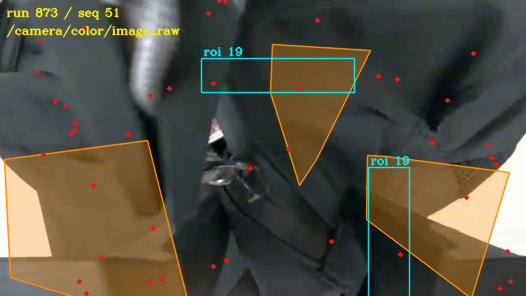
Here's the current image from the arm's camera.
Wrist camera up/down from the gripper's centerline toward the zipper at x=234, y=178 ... Up
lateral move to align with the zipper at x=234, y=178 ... Left: 2.1 centimeters
